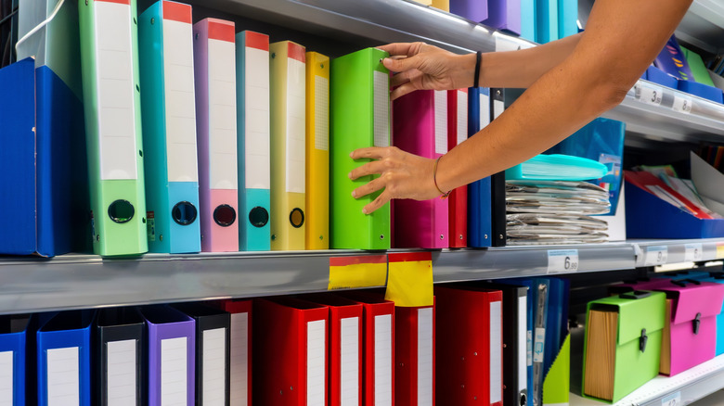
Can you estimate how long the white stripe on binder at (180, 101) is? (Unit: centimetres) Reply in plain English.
I'd say 20.7 cm.

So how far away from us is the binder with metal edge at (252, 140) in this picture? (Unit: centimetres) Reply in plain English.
Somewhere near 90.9 cm.

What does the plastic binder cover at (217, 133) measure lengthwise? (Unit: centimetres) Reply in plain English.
Approximately 31.4 cm.

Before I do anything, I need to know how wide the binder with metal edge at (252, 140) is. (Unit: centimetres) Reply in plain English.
Maybe 4.5 cm.

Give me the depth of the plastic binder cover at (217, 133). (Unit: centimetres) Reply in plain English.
The plastic binder cover at (217, 133) sits about 87.2 cm away.

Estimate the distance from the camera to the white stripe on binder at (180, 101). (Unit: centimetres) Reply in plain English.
Depth: 83.5 cm.

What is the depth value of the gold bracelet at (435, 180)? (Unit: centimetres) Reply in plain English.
Looks like 95.2 cm.

